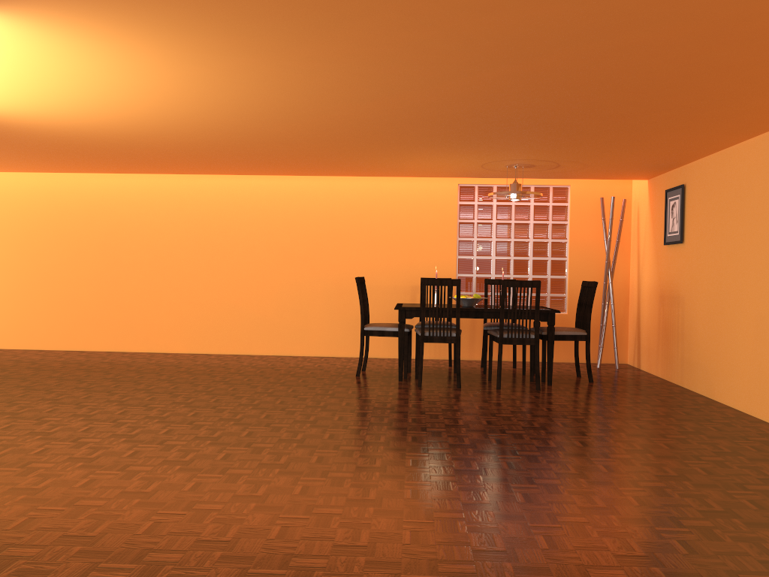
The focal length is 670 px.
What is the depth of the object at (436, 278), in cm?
534.7
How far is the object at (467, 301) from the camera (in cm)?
542.1
